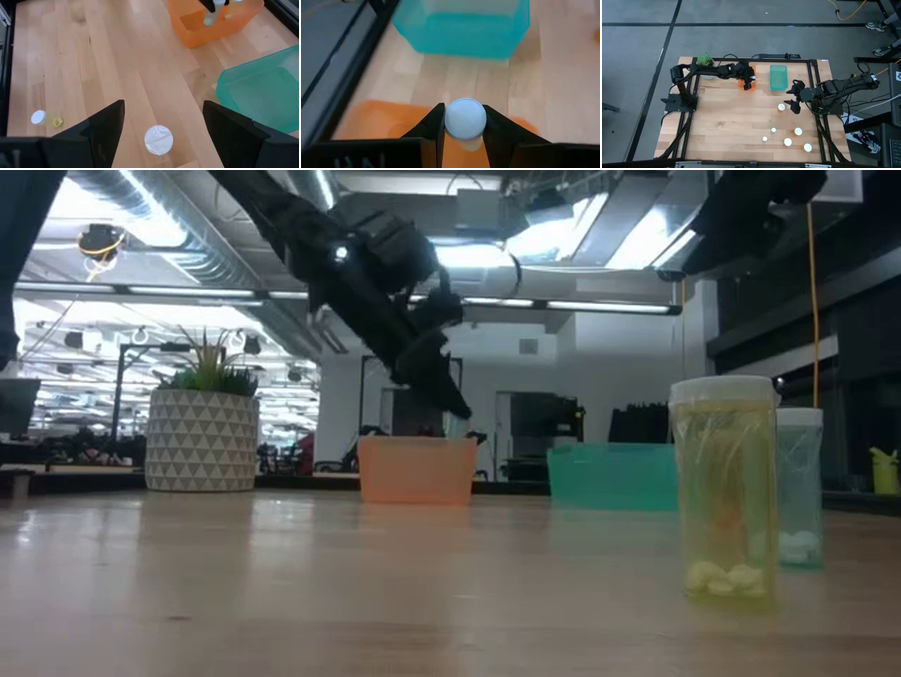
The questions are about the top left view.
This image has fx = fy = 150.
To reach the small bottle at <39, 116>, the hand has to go left.
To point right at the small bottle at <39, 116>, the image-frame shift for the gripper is down.
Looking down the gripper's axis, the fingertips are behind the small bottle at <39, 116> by 6 inches.
